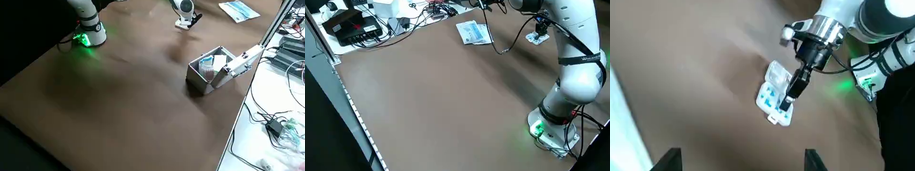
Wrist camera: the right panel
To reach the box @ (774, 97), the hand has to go right.
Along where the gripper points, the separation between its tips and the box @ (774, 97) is 37.1 centimeters.
